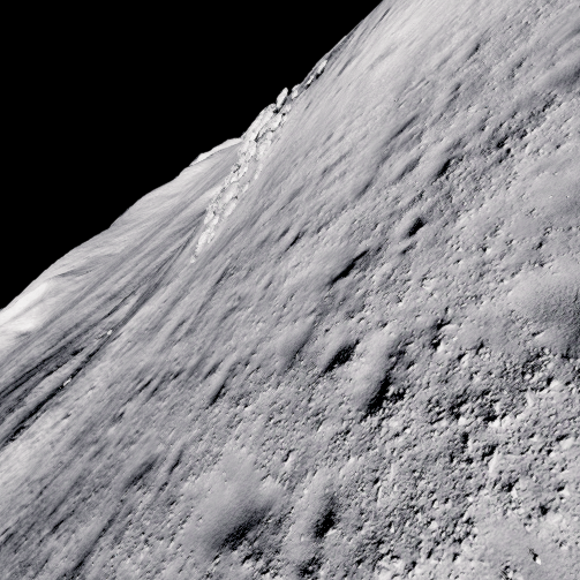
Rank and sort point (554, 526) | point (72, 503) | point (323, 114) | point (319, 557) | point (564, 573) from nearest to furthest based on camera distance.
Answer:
point (564, 573), point (554, 526), point (319, 557), point (72, 503), point (323, 114)

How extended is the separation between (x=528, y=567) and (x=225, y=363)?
6455 millimetres

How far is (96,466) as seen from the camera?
10.3m

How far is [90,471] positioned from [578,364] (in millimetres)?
11628

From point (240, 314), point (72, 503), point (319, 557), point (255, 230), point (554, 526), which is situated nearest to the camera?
point (554, 526)

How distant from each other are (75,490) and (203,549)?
7407 millimetres

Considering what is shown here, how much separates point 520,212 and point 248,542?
4984 mm

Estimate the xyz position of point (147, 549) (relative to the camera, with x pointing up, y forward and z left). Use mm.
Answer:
(-4006, 5823, 2178)

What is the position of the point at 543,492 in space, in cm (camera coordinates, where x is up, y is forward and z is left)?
(-141, 239, -176)

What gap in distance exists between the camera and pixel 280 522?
407 centimetres

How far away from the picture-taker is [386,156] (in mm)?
8188

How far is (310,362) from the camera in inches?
219

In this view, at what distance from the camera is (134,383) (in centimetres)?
1286

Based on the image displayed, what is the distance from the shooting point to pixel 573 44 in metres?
5.45

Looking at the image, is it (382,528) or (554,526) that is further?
(382,528)

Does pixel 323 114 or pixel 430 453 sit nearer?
pixel 430 453

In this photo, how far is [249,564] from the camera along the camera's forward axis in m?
4.04

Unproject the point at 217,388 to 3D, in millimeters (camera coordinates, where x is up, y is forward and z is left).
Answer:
(-1976, 7533, 1428)

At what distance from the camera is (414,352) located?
4098mm

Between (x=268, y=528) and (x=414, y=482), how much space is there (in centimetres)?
195

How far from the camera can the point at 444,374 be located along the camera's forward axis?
361 cm

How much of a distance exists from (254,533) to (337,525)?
129cm

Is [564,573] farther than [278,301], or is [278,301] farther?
[278,301]
